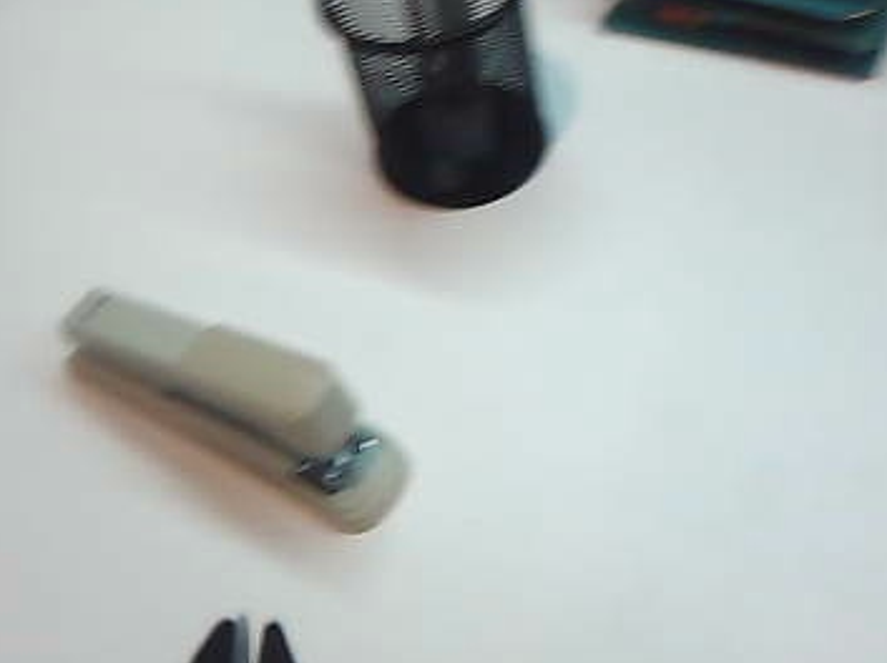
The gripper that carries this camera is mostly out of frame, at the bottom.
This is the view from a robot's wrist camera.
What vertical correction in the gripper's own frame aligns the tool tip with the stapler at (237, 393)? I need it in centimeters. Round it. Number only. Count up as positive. -18
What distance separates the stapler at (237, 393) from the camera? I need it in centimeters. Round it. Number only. 40
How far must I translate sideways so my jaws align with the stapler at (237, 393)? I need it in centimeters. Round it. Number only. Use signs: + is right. -4
